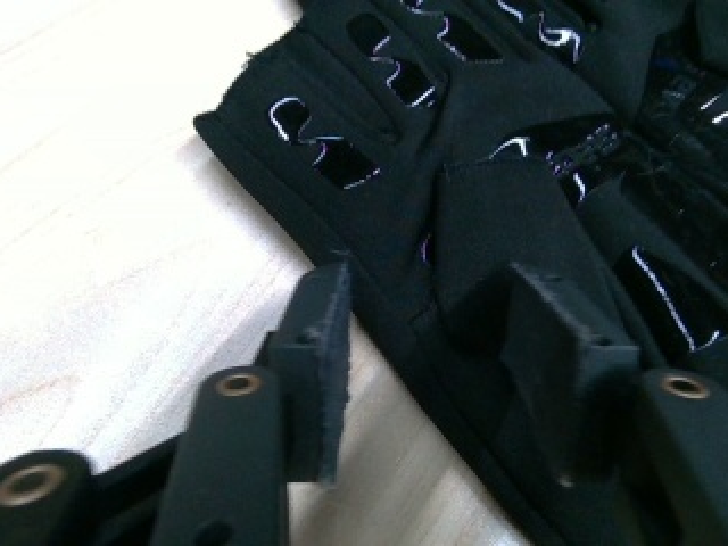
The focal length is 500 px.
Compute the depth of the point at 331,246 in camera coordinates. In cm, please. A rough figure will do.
10 cm
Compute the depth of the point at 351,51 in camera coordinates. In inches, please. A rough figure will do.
5 in
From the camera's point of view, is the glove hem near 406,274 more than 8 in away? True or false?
false
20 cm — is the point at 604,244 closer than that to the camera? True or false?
true
